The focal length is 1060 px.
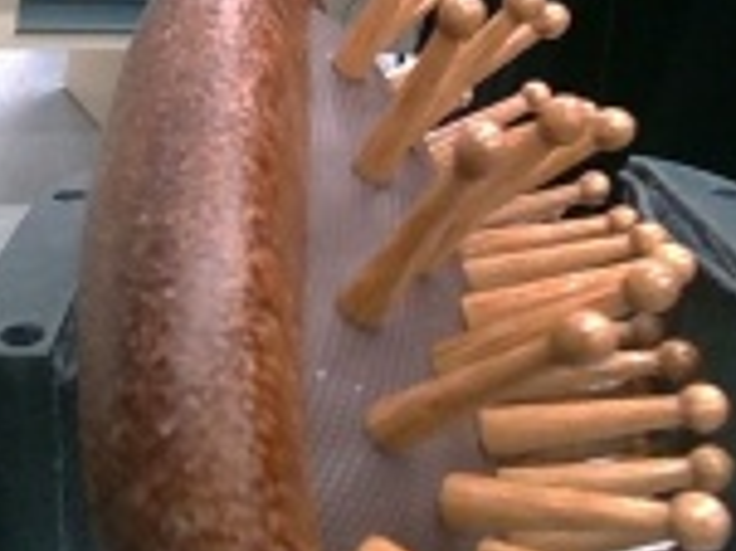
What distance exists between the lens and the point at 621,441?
0.302ft

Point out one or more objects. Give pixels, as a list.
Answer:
- hairbrush [216,407]

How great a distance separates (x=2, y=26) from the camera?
1335 millimetres

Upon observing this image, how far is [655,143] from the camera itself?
148.5cm

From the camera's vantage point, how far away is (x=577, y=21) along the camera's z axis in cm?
137.5
